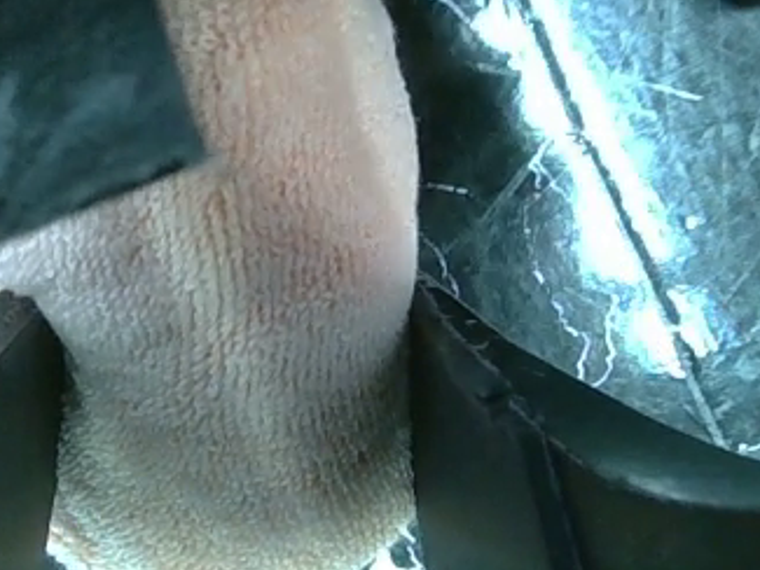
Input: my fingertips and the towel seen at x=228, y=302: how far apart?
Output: 3.6 centimetres.
